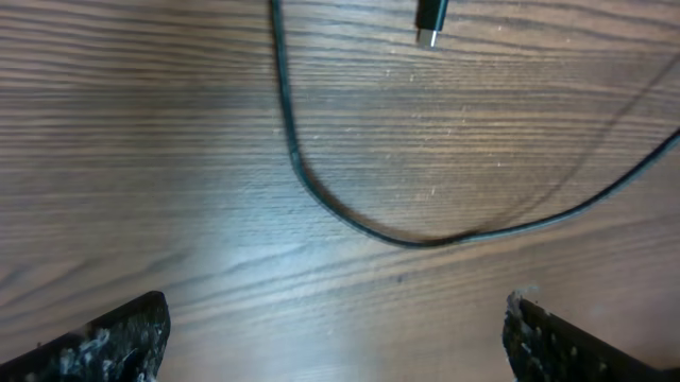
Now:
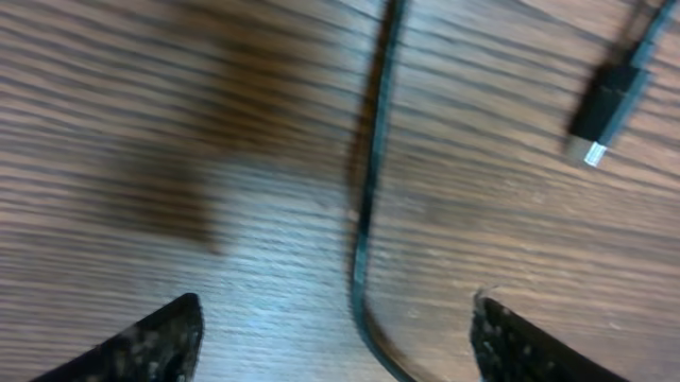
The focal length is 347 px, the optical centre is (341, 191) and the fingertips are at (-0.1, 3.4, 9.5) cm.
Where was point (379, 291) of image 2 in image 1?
[318, 163]
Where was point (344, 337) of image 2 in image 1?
[303, 201]
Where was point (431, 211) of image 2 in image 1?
[337, 100]
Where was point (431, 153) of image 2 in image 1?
[325, 59]
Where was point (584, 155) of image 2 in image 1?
[430, 41]
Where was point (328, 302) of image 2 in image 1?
[285, 177]
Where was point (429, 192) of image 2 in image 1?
[332, 87]
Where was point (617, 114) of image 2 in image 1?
[441, 5]
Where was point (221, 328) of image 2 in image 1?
[217, 207]
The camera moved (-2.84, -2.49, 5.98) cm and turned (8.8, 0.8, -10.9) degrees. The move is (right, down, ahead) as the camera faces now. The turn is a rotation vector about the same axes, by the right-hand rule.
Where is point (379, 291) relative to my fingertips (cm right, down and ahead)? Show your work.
In image 1: (318, 163)
Lens distortion: small
With the camera's turn undone = (318, 163) rotated by (-8.8, -0.8, 10.9) degrees = (314, 212)
Shift in y = 212 - 291 = -79 px
Pixels from centre = 212 - 191 = 21 px
Depth = (focal length × move down - pixels from centre × move ahead) / shift = (347 × (-2.49) - 21 × 5.98) / (-79) = (-864.03 - 125.58) / (-79) = -989.61 / (-79) = 12.5 cm
Right of the camera = (x - centre x) × depth / focal length = (379 - 341) × 12.5 / 347 = 1.4 cm
Down from the camera = (y - centre y) × depth / focal length = (291 - 191) × 12.5 / 347 = 3.6 cm
From the fingertips = (right, down, depth) - fingertips = (1.4, 3.6, 12.5) - (-0.1, 3.4, 9.5) = (1.5, 0.2, 3.0) cm
Is that point where the fingertips would close? no
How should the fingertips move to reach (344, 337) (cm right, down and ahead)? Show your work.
In image 1: (303, 201)
Lens distortion: small
With the camera's turn undone = (303, 201) rotated by (-8.8, -0.8, 10.9) degrees = (291, 247)
Shift in y = 247 - 337 = -90 px
Pixels from centre = 247 - 191 = 56 px
Depth = (focal length × move down - pixels from centre × move ahead) / shift = (347 × (-2.49) - 56 × 5.98) / (-90) = (-864.03 - 334.88) / (-90) = -1198.91 / (-90) = 13.3 cm
Right of the camera = (x - centre x) × depth / focal length = (344 - 341) × 13.3 / 347 = 0.1 cm
Down from the camera = (y - centre y) × depth / focal length = (337 - 191) × 13.3 / 347 = 5.6 cm
From the fingertips = (right, down, depth) - fingertips = (0.1, 5.6, 13.3) - (-0.1, 3.4, 9.5) = (0.2, 2.2, 3.8) cm
Is that point where the fingertips would close? no
